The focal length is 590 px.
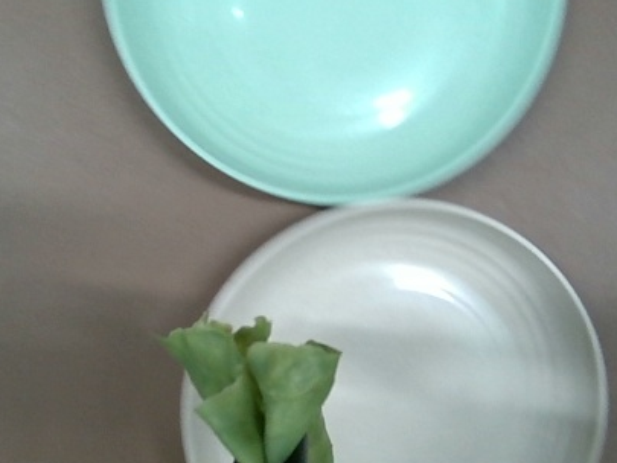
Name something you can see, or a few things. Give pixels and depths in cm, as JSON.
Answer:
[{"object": "lettuce", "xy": [261, 395], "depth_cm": 15.1}]

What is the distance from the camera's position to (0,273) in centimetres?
27.6

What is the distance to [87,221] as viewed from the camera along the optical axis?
277 millimetres

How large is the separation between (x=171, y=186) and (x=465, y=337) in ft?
0.518

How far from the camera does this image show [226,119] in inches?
10.42

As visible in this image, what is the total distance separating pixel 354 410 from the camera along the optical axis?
0.281 metres

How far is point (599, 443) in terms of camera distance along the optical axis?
10.66 inches

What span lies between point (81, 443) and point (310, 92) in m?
0.201

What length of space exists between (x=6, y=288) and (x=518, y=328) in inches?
9.62

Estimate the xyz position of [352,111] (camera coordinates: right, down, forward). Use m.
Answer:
(0.020, -0.055, 0.274)

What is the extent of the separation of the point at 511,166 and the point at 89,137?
0.201m

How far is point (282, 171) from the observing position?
0.263m

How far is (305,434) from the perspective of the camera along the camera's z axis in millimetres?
148

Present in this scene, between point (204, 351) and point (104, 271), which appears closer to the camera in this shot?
point (204, 351)

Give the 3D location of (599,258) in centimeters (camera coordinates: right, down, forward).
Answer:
(14.5, 1.3, 29.3)

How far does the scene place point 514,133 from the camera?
0.941ft

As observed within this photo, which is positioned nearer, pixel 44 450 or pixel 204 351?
pixel 204 351
